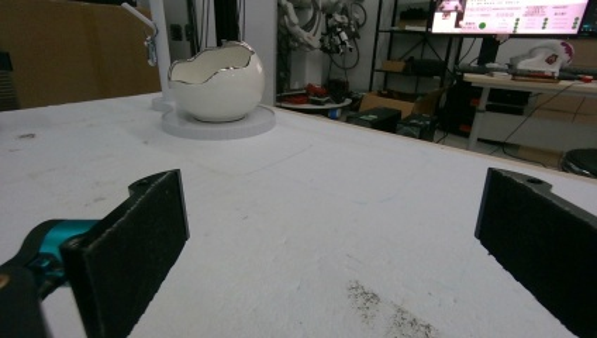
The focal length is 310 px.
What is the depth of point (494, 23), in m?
1.415
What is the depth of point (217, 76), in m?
0.376
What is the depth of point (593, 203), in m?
0.268
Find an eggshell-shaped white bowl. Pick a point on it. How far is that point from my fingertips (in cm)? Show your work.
Where the fingertips would meet: pixel (322, 186), depth ≈ 11.2 cm
Eggshell-shaped white bowl: pixel (216, 80), depth ≈ 37.7 cm
Ahead = object depth - fingertip depth = 37.7 - 11.2 = 26.5 cm
Right of the fingertips ≈ -11.0 cm
Down from the fingertips ≈ -11.5 cm
Total distance = √(ahead² + right² + down²) = √(26.5² + (-11.0)² + (-11.5)²) = 30.9 cm
